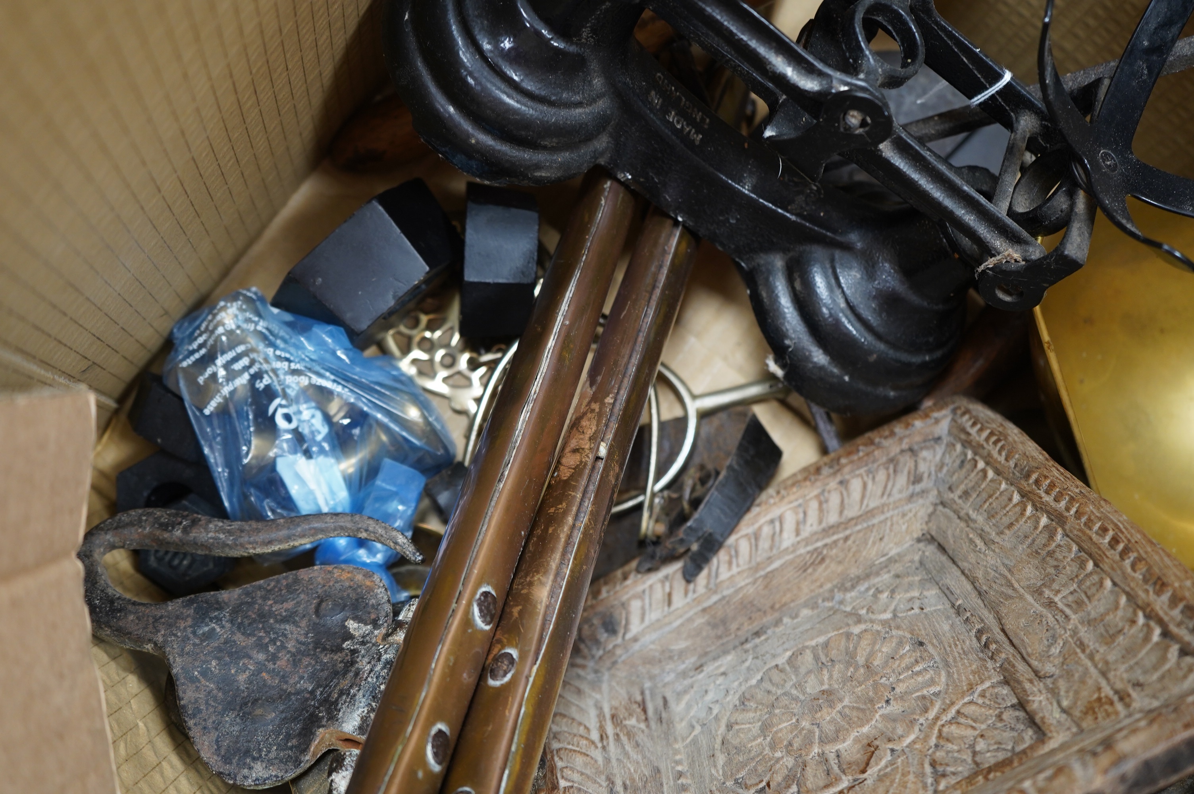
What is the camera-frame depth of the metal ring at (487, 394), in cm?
30.8
